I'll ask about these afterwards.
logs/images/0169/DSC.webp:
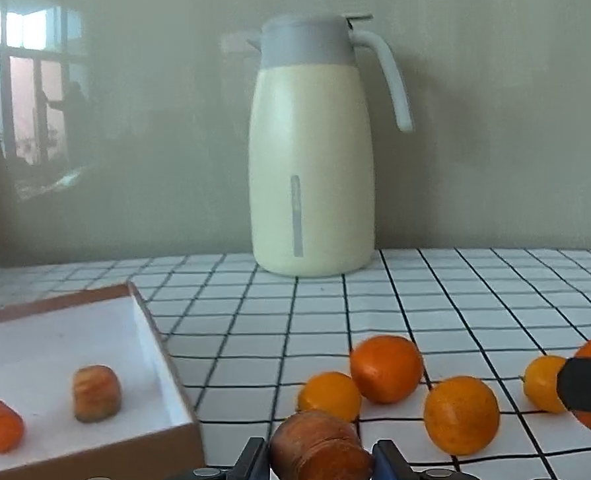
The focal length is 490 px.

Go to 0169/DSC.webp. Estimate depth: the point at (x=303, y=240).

48.3 cm

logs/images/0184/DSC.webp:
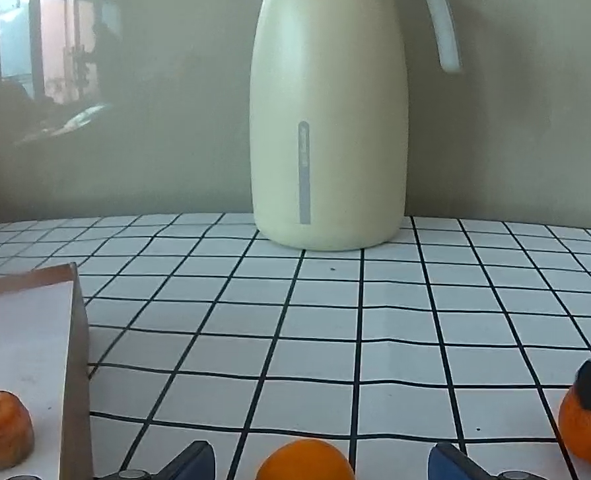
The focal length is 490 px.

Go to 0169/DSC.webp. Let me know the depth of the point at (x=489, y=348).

32.7 cm

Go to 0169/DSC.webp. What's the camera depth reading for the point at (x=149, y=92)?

60.6 cm

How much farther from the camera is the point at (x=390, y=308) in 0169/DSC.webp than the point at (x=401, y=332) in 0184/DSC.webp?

13.3 cm

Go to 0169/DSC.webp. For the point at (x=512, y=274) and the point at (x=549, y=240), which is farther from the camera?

The point at (x=549, y=240)

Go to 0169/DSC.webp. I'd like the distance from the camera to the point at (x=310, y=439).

13.0 cm

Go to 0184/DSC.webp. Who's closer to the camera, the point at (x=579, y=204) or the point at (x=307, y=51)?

The point at (x=307, y=51)

